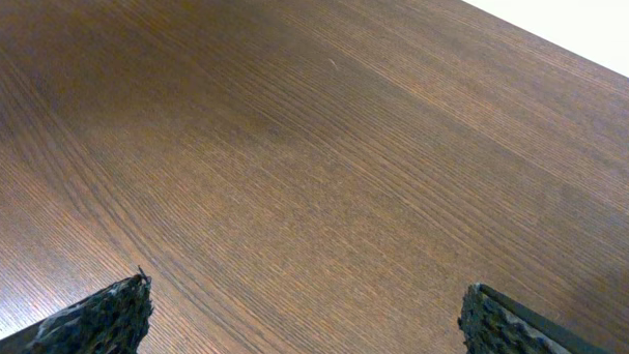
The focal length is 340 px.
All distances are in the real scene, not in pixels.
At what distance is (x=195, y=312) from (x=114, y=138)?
0.183m

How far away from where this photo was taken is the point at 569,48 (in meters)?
0.356

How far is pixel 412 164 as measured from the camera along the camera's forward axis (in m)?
0.305

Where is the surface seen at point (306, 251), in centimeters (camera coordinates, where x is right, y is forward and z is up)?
(-0.7, 27.3, -6.0)

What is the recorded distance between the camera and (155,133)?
0.320m

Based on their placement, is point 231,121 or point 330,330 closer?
point 330,330

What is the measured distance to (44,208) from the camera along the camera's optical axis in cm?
28.9

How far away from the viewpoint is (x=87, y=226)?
28.2 cm

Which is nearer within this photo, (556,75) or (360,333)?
(360,333)

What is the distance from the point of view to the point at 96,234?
0.279m

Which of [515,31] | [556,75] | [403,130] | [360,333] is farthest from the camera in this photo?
[515,31]

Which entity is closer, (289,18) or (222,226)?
(222,226)

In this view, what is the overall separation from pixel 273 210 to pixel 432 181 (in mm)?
142

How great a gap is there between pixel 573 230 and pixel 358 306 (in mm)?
192

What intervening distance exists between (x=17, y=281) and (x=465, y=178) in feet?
1.255

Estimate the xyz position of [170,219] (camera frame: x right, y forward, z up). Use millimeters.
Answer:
(-123, 284, -37)

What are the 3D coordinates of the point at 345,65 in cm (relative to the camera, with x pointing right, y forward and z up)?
(3.2, 35.1, 11.6)

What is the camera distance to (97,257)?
27.2cm

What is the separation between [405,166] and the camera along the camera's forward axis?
30.4cm

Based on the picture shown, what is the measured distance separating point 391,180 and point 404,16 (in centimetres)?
20.5

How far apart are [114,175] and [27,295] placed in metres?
0.113

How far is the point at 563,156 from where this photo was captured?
306 mm

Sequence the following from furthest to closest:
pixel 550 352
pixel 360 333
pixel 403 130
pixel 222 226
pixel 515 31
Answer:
1. pixel 515 31
2. pixel 403 130
3. pixel 222 226
4. pixel 360 333
5. pixel 550 352
